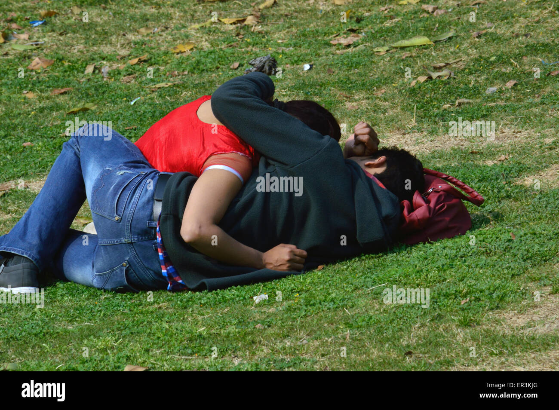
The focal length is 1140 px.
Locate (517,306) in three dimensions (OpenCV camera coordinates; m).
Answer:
(1.31, 0.56, 6.26)

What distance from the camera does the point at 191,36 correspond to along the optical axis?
18672 millimetres

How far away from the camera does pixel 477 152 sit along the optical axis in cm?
1121

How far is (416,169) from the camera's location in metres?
8.30

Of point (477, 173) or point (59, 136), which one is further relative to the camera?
point (59, 136)

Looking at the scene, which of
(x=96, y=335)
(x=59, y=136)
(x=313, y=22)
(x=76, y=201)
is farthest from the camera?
(x=313, y=22)

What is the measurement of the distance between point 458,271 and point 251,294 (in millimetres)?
1341

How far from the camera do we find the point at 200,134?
305 inches

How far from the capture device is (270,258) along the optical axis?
7.72 meters

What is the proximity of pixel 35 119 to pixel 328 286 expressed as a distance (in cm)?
855

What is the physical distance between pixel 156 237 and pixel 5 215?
4110 mm

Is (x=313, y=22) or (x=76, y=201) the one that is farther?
(x=313, y=22)

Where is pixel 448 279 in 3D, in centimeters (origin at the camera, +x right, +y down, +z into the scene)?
(105, 46, 707)

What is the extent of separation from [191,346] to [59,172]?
2.34 meters

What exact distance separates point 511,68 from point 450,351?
8.88 meters

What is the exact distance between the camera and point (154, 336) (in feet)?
21.7

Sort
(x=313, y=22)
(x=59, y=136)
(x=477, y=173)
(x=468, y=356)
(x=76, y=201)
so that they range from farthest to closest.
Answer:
(x=313, y=22)
(x=59, y=136)
(x=477, y=173)
(x=76, y=201)
(x=468, y=356)

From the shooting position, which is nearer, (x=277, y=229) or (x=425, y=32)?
(x=277, y=229)

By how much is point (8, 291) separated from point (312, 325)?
2331 mm

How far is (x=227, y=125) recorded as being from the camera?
303 inches

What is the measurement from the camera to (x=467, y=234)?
8102 millimetres

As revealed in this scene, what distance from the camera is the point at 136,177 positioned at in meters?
7.58

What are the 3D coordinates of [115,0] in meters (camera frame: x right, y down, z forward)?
(-3.08, -3.85, 21.45)
